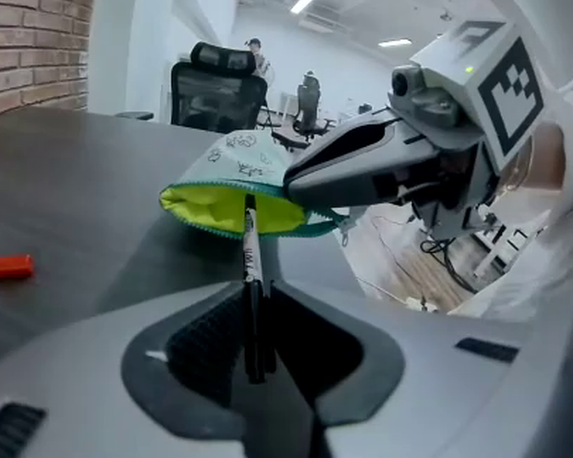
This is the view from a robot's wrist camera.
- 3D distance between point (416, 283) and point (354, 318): 82.9 inches
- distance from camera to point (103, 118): 14.6 inches
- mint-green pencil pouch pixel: (224, 197)
